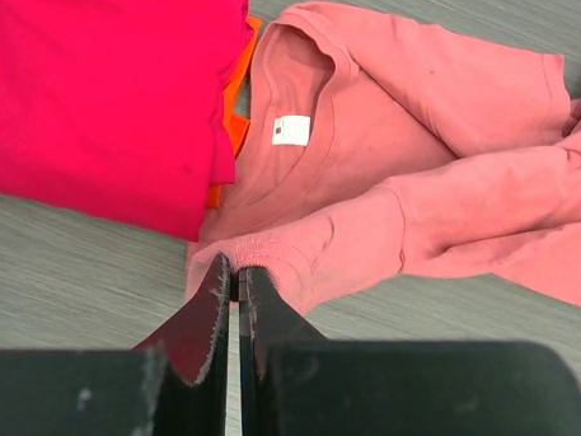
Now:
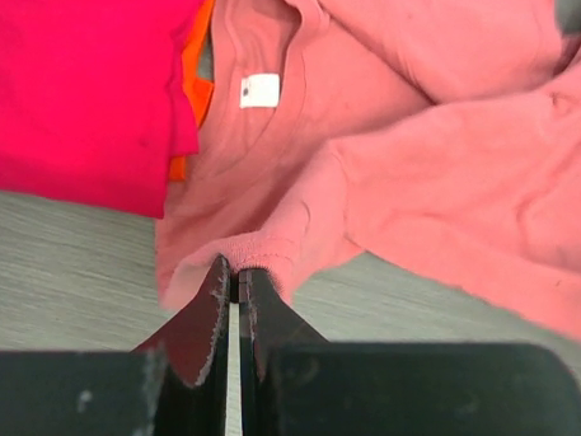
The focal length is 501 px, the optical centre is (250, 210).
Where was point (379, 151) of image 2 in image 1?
[403, 192]
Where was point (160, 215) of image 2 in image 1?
[195, 238]
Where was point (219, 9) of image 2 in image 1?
[258, 54]
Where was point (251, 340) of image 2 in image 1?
on the gripper
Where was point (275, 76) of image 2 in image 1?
[306, 118]
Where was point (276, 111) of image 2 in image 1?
[306, 150]
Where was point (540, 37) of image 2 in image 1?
[551, 99]
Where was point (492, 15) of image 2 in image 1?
[507, 76]
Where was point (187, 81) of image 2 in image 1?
[226, 117]
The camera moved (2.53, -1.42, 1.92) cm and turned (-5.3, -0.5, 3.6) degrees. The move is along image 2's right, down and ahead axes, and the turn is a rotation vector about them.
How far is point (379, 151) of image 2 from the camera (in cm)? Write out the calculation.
In image 1: (403, 192)
Lens distortion: small
With the camera's turn undone = (403, 192) rotated by (5.3, 0.5, -3.6) degrees = (406, 135)
Parallax in x = 406 - 379 = 27 px
Pixels from centre = 406 - 250 = 156 px
Depth = (focal length × move right - pixels from centre × move ahead) / parallax = (501 × 2.53 - 156 × 1.92) / 27 = (1267.53 - 299.52) / 27 = 968.01 / 27 = 35.9 cm
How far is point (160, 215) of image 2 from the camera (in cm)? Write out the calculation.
In image 1: (195, 238)
Lens distortion: small
With the camera's turn undone = (195, 238) rotated by (5.3, 0.5, -3.6) degrees = (200, 195)
Parallax in x = 200 - 160 = 40 px
Pixels from centre = 200 - 250 = -50 px
Depth = (focal length × move right - pixels from centre × move ahead) / parallax = (501 × 2.53 - (-50) × 1.92) / 40 = (1267.53 - (-96)) / 40 = 1363.53 / 40 = 34.1 cm
